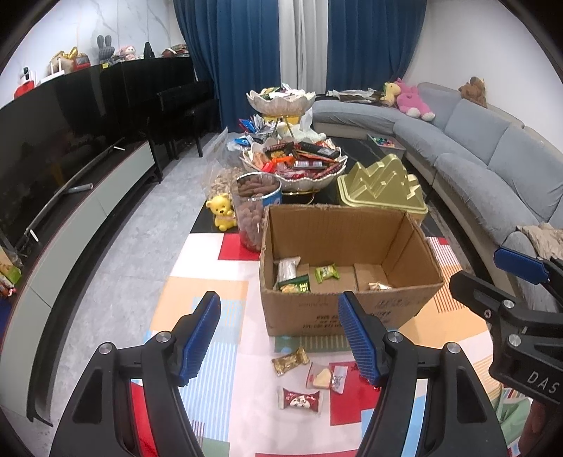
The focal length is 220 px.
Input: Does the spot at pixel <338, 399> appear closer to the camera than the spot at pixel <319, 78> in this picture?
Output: yes
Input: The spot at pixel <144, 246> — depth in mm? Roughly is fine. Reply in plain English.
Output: In this image, the depth of the spot at pixel <144, 246> is roughly 1050 mm.
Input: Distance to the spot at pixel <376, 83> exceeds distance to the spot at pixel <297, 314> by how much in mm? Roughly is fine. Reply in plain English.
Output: Taking the spot at pixel <297, 314> as the reference, the spot at pixel <376, 83> is farther away by 1665 mm.
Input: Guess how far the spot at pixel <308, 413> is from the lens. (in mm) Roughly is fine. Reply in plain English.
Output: The distance between the lens and the spot at pixel <308, 413> is 234 mm.
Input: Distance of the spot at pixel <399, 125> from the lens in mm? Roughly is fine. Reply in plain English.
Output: From the look of it, the spot at pixel <399, 125> is 1442 mm from the camera.
